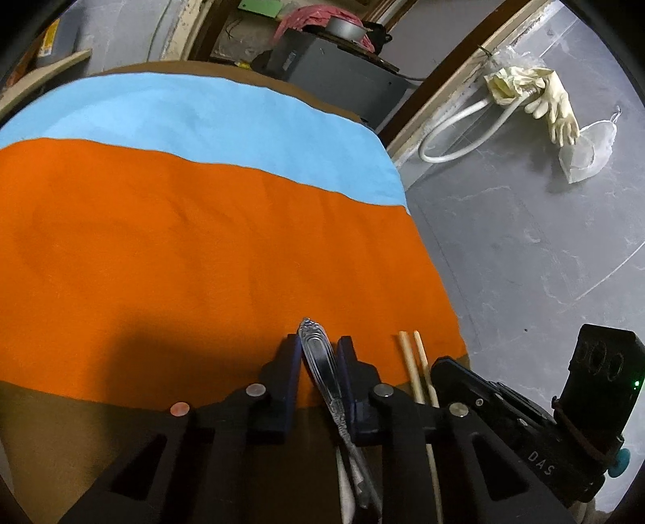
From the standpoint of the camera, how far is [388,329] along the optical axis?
0.514ft

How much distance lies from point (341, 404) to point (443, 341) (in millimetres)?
122

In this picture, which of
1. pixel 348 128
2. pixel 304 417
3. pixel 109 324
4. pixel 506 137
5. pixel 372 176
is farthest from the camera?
pixel 506 137

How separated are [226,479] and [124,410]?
0.185 feet

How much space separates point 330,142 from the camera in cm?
23.1

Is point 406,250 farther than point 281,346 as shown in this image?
Yes

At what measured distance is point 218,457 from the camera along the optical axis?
0.047 metres

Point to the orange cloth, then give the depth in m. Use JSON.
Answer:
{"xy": [202, 250], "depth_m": 0.114}

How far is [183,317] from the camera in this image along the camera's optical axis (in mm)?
95

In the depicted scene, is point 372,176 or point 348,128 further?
point 348,128

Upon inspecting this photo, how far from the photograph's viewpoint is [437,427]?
0.205 ft

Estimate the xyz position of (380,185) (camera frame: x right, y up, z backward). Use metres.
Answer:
(0.066, 0.101, -0.245)

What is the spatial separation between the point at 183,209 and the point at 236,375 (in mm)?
91

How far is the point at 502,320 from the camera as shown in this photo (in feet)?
1.680

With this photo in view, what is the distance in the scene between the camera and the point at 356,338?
0.140 metres

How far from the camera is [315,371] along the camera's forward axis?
0.370 ft

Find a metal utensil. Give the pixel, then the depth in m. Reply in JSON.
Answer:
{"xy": [319, 355], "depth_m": 0.117}

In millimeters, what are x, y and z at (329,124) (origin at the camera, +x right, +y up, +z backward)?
(13, 181, -247)

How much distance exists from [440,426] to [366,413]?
25 mm
